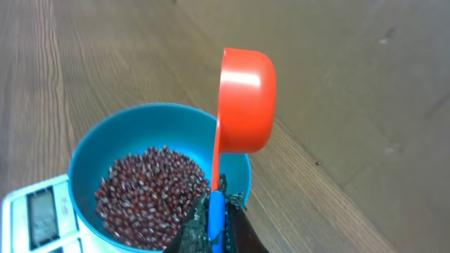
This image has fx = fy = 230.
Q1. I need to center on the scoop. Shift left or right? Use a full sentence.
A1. Compared with the jaws, the scoop is off to the right.

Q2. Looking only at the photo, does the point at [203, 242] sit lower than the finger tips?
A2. Yes.

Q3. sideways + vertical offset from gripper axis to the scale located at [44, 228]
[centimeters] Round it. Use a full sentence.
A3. The alignment correction needed for the scale located at [44, 228] in the gripper's frame is 18 cm to the left and 12 cm down.

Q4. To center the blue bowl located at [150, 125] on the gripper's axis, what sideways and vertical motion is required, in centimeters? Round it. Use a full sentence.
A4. In gripper coordinates, pointing the fingers straight at the blue bowl located at [150, 125] calls for a shift of 9 cm to the left and 5 cm down.

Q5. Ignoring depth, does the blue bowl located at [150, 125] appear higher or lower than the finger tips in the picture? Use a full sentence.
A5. In the picture, the blue bowl located at [150, 125] appears higher than the finger tips.

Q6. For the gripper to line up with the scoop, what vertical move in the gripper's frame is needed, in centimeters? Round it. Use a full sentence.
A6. In the wrist camera image, the vertical offset of the scoop from the gripper's pointing line is 4 cm up.

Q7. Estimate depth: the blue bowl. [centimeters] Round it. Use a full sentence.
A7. The distance between the camera and the blue bowl comes out to 29 cm.

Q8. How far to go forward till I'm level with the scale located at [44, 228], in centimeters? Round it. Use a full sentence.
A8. Along where the gripper points, the separation between its tips and the scale located at [44, 228] is 9 cm.

